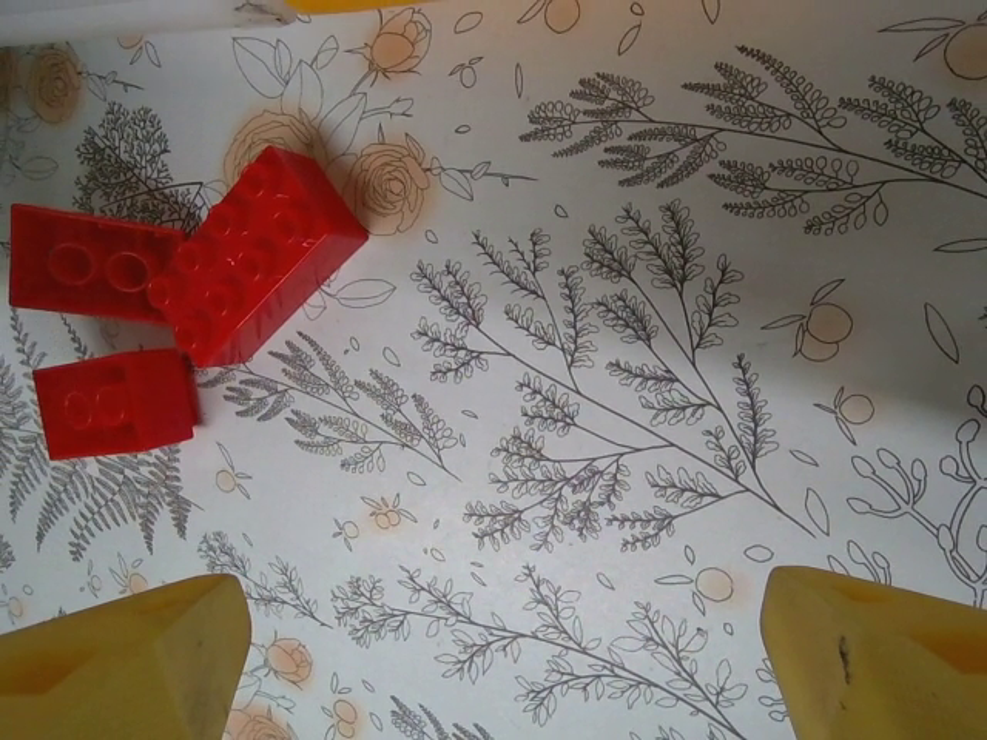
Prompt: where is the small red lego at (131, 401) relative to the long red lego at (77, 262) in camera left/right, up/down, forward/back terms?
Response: right by 16 mm / down by 44 mm / forward by 3 mm

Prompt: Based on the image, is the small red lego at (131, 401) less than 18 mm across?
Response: no

